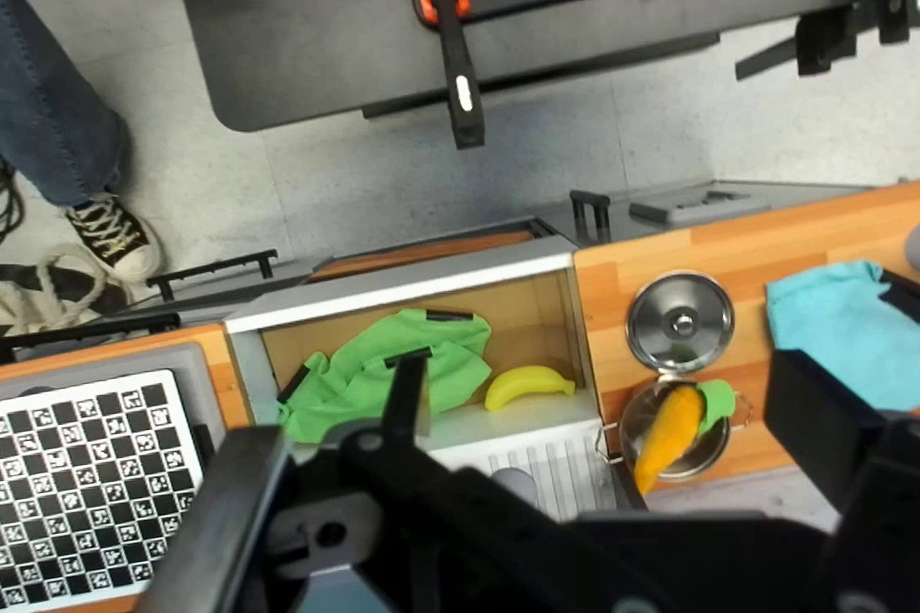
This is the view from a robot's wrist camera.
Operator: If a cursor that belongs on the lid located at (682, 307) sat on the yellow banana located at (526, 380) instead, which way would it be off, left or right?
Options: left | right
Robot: left
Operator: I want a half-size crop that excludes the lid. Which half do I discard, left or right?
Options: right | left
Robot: right
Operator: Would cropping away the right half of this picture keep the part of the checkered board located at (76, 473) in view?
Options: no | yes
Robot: yes
